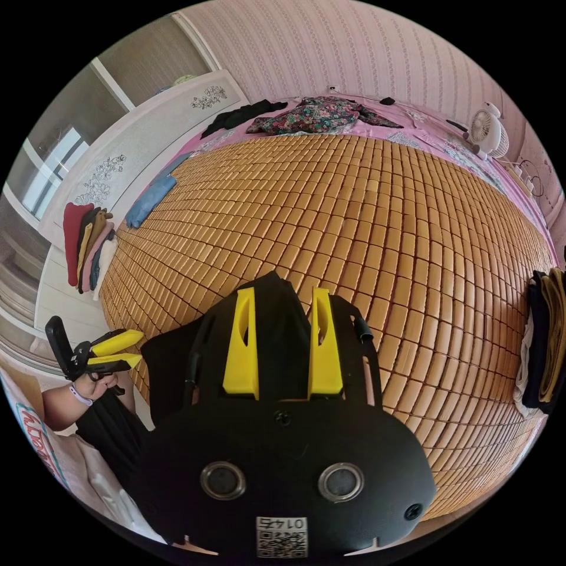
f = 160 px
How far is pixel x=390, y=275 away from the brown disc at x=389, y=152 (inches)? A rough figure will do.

not in view

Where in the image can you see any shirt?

x=277, y=336

